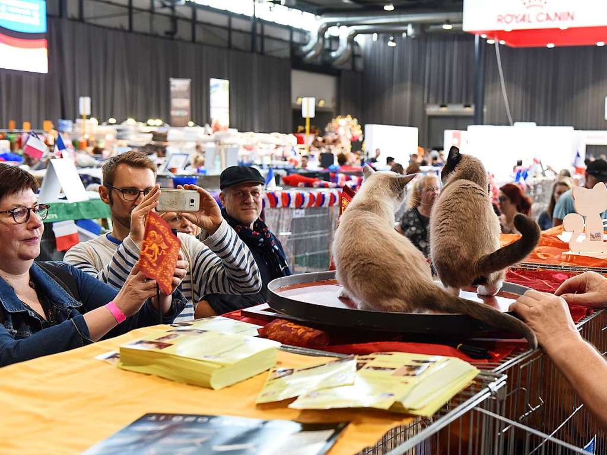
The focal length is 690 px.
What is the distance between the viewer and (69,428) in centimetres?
95

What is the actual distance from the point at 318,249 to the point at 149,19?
16.5 meters

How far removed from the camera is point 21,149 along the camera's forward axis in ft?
37.2

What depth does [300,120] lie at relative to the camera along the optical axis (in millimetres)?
26016

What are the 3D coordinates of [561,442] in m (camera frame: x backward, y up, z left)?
(-1.09, -0.34, -0.40)

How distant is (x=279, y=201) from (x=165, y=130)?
832 centimetres

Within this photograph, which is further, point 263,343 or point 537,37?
point 537,37

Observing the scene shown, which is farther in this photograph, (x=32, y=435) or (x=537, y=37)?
(x=537, y=37)

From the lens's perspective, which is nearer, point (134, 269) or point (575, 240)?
point (134, 269)

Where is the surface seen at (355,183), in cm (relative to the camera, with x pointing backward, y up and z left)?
(-786, 50, -59)

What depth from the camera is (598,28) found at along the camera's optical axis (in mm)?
9688

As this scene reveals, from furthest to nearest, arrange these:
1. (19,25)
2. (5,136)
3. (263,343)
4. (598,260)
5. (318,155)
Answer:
(318,155) > (5,136) > (19,25) > (598,260) > (263,343)

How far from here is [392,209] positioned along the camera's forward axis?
156 cm

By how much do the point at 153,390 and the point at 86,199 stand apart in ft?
12.3

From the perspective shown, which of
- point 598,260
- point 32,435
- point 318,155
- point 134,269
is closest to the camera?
point 32,435

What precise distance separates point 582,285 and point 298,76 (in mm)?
24173

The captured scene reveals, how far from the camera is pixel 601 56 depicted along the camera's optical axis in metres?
23.6

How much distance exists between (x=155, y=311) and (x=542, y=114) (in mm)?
24906

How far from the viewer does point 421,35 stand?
23.8 m

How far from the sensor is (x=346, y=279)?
138 cm

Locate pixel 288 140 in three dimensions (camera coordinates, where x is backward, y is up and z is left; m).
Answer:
(-15.67, 1.97, 0.33)

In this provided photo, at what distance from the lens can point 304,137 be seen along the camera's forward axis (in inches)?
779

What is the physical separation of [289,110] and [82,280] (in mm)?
22513
